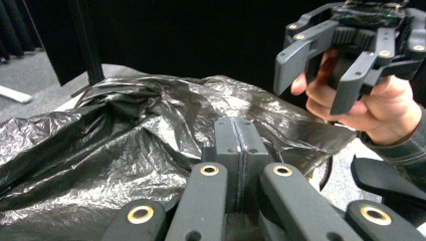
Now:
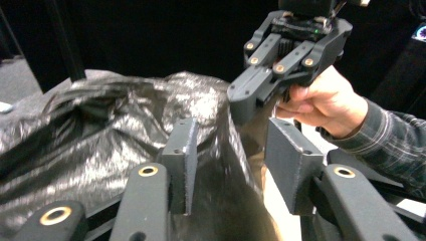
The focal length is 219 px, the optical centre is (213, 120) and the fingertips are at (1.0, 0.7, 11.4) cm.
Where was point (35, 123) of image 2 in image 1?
[66, 117]
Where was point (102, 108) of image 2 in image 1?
[134, 106]
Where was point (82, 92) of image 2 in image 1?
[116, 87]
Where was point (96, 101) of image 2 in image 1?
[129, 98]
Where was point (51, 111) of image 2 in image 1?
[83, 106]
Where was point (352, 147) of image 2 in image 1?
[395, 155]
